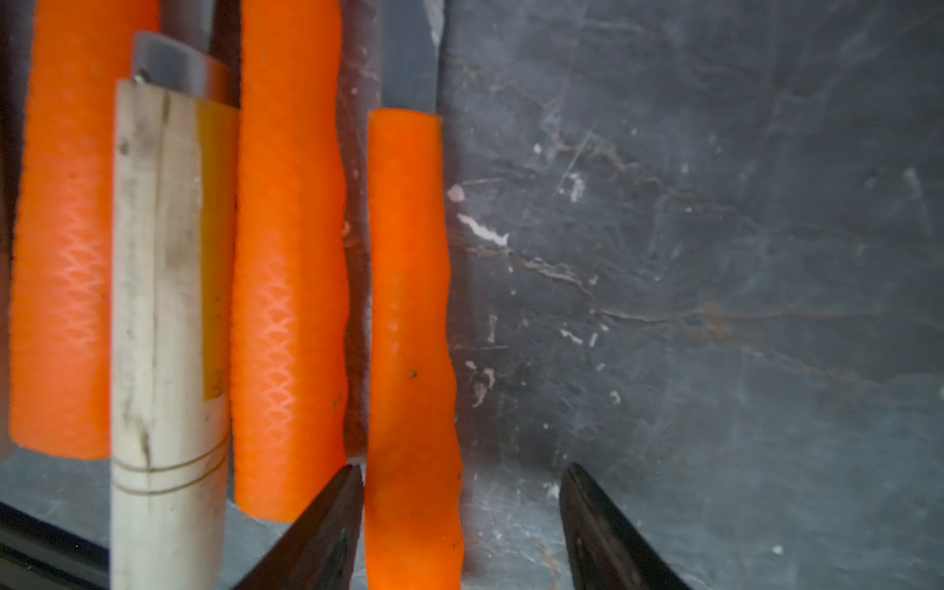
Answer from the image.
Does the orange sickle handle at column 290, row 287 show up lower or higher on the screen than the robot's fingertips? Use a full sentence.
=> The orange sickle handle at column 290, row 287 is higher in the image.
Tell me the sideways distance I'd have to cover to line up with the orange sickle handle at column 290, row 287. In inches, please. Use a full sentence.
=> Measured sideways from the fingers, the position of the orange sickle handle at column 290, row 287 is 1.5 in left.
